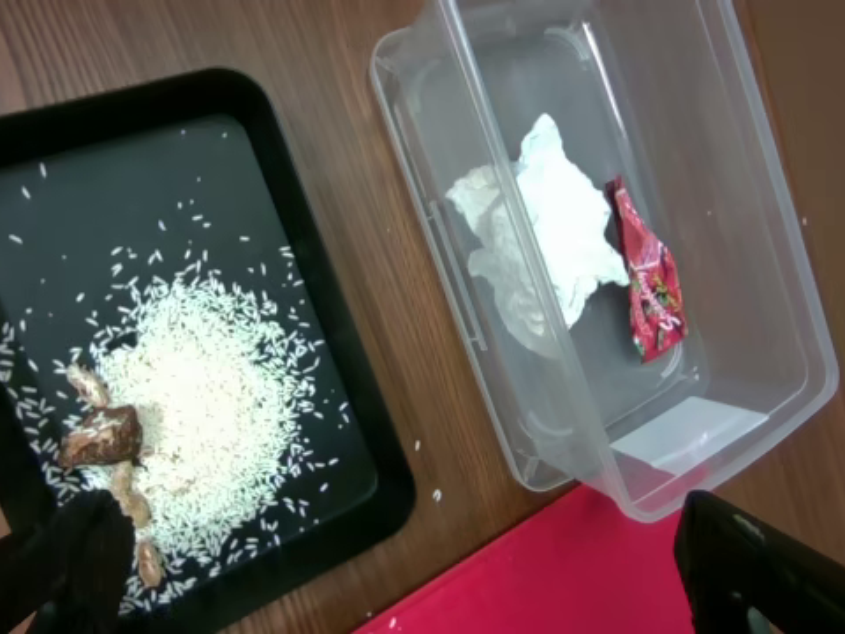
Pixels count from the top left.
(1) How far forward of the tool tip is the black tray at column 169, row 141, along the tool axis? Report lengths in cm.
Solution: 26.2
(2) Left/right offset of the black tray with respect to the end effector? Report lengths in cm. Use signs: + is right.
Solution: -13.3
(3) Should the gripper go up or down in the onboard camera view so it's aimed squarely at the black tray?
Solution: up
